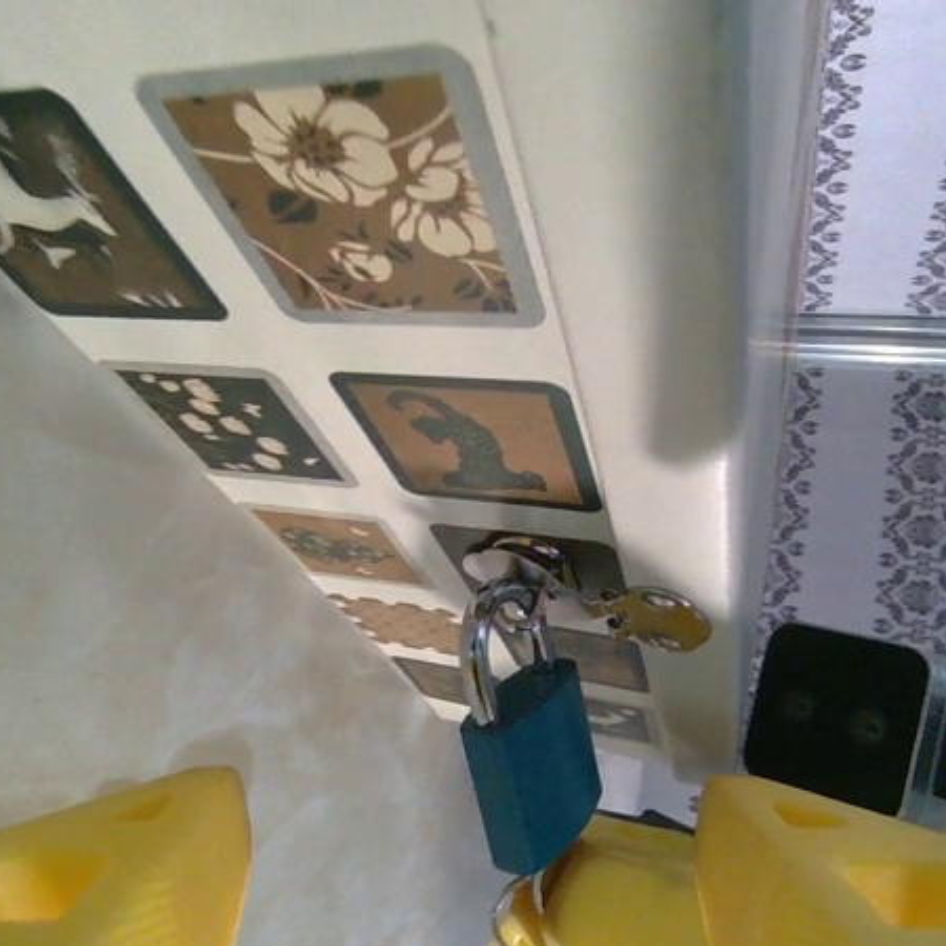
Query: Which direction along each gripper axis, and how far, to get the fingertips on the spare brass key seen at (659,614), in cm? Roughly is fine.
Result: right by 3 centimetres, up by 0 centimetres, forward by 4 centimetres
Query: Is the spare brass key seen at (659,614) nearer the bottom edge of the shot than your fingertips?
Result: no
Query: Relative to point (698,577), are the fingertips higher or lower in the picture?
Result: lower
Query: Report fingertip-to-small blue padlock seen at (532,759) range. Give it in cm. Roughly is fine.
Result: 3 centimetres
